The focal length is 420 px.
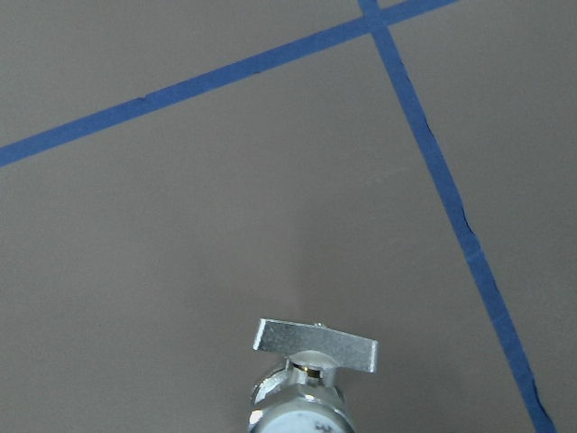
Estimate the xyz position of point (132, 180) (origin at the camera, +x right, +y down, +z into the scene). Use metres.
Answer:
(-0.086, -0.021, 0.231)

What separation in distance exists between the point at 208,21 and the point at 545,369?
0.896 ft

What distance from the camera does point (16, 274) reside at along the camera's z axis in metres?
0.23

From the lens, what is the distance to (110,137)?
9.17 inches

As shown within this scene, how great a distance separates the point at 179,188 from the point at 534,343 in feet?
0.71

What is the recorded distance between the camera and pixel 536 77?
9.61 inches

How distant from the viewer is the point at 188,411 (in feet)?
0.73

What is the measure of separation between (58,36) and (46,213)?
10.1cm

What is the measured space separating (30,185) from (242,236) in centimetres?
12.1

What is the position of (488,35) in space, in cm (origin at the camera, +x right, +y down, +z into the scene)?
(11.8, -10.8, 24.6)

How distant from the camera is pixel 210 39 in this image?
23.6 centimetres

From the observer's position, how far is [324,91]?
23.7 centimetres

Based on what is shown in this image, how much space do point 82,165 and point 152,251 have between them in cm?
6.2

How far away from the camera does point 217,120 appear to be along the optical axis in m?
0.23

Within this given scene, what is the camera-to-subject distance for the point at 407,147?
23.7 centimetres

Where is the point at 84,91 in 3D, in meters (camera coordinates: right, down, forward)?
(-0.114, -0.071, 0.234)

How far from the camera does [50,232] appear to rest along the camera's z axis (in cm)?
22.9

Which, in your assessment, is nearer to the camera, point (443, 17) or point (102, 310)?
point (102, 310)

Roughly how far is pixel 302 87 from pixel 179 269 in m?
0.12
